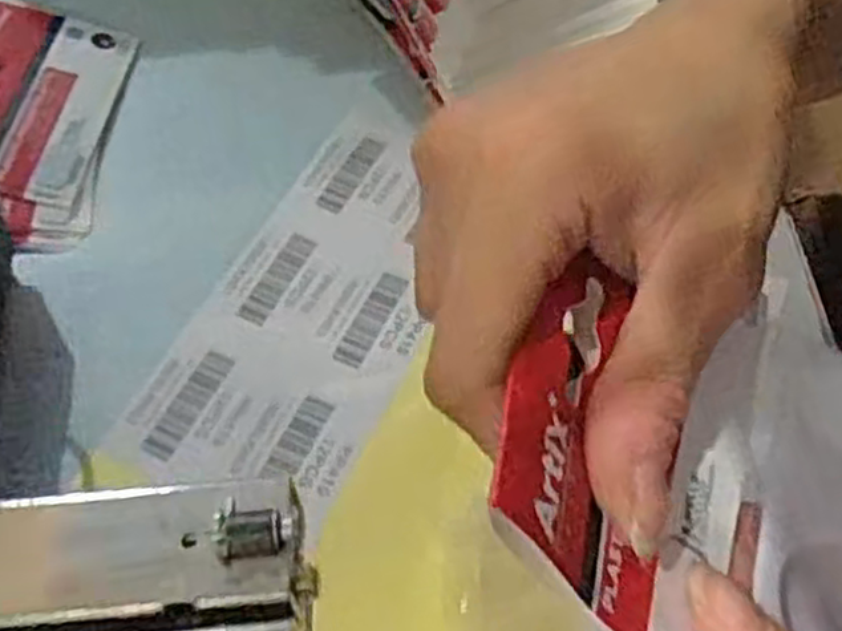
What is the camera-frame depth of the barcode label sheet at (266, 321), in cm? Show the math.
Edges: (385, 101), (138, 485)
Physical span parallel to the image plane ≈ 17.5 cm
Apparent span = √((385 − 138)² + (485 − 101)²) = 457 px
Focal length ≈ 950 px
Depth = focal length × physical span ÷ apparent span = 950 × 17.5 ÷ 457 = 36.4 cm
